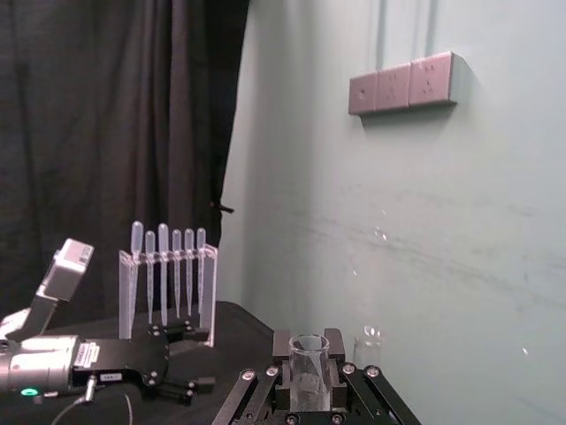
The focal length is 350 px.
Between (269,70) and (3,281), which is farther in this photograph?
(269,70)

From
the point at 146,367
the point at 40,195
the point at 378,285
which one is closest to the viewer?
the point at 146,367

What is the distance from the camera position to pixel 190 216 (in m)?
0.958

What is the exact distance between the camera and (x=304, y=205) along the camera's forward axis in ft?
3.590

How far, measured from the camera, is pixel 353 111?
2.903ft

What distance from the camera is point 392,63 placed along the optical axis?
82.0 cm

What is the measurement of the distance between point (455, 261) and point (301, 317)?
0.561 m

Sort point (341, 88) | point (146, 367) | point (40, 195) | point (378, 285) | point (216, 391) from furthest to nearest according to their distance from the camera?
1. point (40, 195)
2. point (341, 88)
3. point (378, 285)
4. point (216, 391)
5. point (146, 367)

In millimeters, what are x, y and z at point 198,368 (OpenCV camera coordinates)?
(-151, 258, 594)

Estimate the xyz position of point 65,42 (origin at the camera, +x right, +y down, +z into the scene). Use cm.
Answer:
(-66.6, -52.9, 104.1)

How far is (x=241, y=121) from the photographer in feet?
4.665

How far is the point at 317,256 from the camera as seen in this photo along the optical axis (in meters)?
1.048

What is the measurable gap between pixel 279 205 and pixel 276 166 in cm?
14.1

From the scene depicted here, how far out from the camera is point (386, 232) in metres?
0.839

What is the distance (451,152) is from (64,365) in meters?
0.722

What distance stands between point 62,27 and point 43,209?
1.802 ft

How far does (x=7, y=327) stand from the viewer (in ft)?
1.095

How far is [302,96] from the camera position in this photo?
1103 millimetres

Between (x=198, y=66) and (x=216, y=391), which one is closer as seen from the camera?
(x=216, y=391)

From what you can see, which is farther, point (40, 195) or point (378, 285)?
point (40, 195)

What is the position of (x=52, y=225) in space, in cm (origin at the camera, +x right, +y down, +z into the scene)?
(-73.2, 2.3, 107.9)

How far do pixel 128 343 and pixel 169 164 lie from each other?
0.652m

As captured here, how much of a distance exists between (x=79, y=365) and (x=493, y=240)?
26.43 inches
